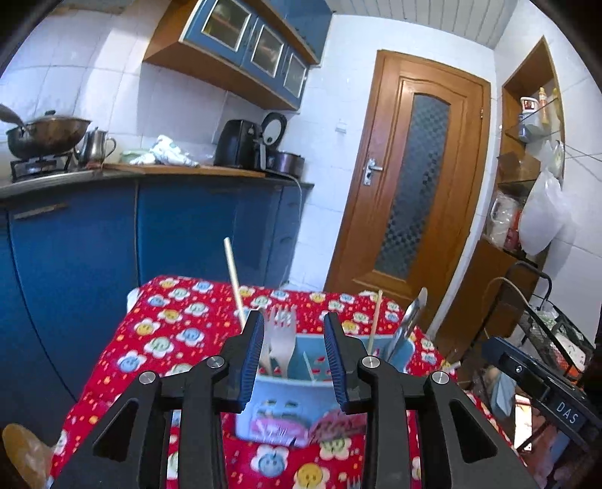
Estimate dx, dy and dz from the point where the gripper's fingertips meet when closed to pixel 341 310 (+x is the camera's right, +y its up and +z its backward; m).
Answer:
(0.095, -0.075, -0.337)

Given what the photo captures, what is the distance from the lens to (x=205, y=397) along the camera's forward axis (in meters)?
0.058

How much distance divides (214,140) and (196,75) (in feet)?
1.496

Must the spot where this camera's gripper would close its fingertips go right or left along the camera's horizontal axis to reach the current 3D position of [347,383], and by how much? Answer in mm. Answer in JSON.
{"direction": "right", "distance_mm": 17}

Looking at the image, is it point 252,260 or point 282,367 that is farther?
point 252,260

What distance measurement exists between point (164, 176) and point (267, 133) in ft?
3.439

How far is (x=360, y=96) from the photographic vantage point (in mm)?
1265

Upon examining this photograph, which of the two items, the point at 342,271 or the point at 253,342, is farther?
the point at 342,271

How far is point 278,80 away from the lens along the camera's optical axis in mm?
1094

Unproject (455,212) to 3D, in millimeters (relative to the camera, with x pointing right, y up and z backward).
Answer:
(1027, 290, -1220)

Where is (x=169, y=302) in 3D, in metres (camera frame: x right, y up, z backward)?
(-0.225, -0.079, -0.363)

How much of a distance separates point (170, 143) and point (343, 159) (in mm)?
1127

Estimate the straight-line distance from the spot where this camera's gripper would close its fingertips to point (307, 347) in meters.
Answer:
0.108

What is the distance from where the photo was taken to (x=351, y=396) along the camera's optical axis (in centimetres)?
6.3

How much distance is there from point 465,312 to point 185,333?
1403 millimetres

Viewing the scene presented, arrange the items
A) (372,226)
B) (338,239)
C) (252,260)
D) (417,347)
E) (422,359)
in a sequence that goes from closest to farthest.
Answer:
(422,359) → (417,347) → (252,260) → (372,226) → (338,239)

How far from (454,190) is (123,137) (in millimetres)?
1850

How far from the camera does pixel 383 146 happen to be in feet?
4.248

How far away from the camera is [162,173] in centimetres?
53.1

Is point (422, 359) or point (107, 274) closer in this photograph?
point (422, 359)

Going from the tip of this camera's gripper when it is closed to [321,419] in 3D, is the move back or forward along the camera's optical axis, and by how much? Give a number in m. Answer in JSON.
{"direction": "forward", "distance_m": 0.043}

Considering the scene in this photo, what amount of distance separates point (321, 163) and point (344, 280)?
0.839 metres

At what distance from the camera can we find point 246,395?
2.77 inches

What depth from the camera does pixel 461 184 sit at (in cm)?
115.5

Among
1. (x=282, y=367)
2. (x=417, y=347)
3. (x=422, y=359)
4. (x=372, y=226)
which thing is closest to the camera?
(x=282, y=367)

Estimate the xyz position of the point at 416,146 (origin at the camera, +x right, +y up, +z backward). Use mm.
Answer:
(766, 707, -1217)

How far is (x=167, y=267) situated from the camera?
0.686 m
